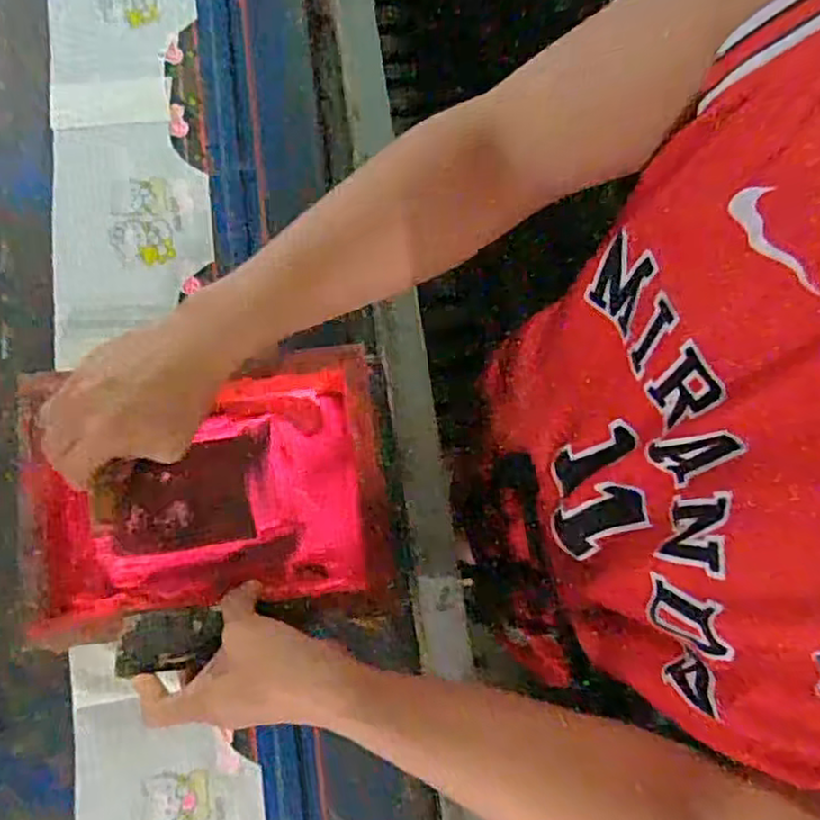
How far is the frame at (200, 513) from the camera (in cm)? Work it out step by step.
Edge pixels: (18, 508), (384, 478)
Real span: about 28.4 cm
Span in pixels = sqrt((384 - 18)^2 + (508 - 478)^2) = 367 px
Focal length: about 710 px
Depth = focal length * real span / span in pixels = 710 * 28.4 / 367 = 54.9 cm
